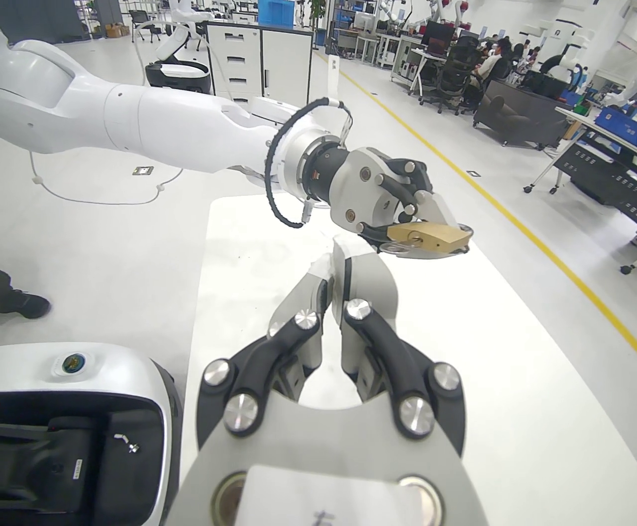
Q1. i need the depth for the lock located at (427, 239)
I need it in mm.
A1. 161

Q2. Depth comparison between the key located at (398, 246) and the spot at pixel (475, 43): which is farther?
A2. spot at pixel (475, 43)

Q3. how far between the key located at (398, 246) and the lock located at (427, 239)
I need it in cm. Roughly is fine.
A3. 3

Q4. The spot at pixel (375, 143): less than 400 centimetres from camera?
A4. Yep

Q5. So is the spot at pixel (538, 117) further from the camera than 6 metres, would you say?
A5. Nope

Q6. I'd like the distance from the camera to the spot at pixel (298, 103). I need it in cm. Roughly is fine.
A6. 224

